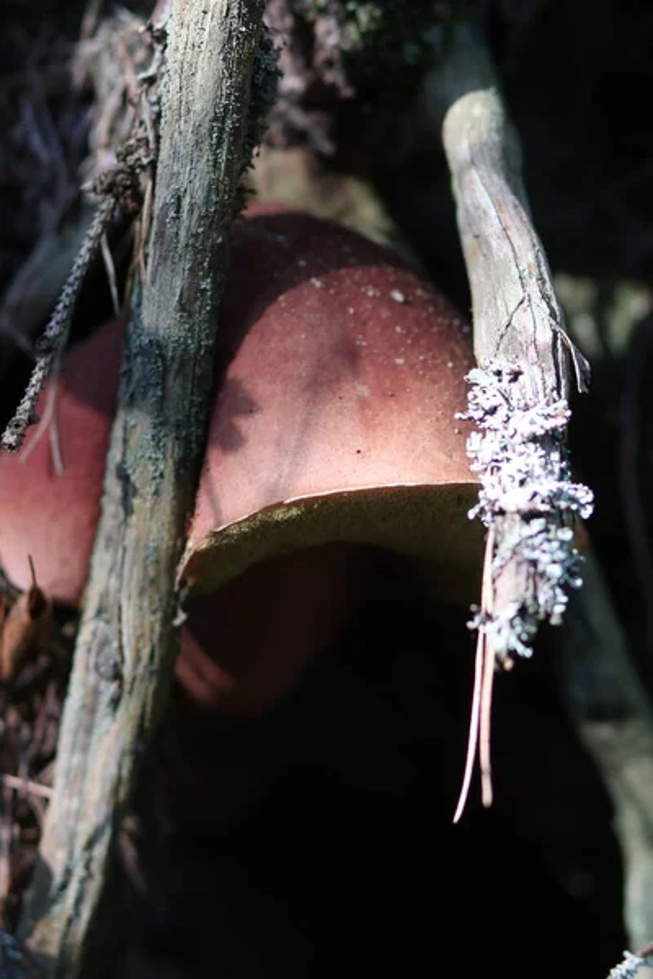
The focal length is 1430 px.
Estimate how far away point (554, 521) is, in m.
0.23
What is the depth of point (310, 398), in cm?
25.9
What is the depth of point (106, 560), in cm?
28.6
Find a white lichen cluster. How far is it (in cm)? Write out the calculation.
Position in the image: (524, 503)
Edges: (508, 366), (531, 650)
Size in the image = √((531 − 508)² + (650 − 366)²) = 285 px
Physical size ≈ 4.5 cm
Depth = focal length × physical size ÷ size in the image = 1430 × 4.5 ÷ 285 = 22.6 cm
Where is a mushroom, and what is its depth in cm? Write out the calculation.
Position in the image: (320, 456)
Edges: (257, 710), (369, 245)
Size in the image = √((369 − 257)² + (710 − 245)²) = 478 px
Physical size ≈ 9.0 cm
Depth = focal length × physical size ÷ size in the image = 1430 × 9.0 ÷ 478 = 26.9 cm
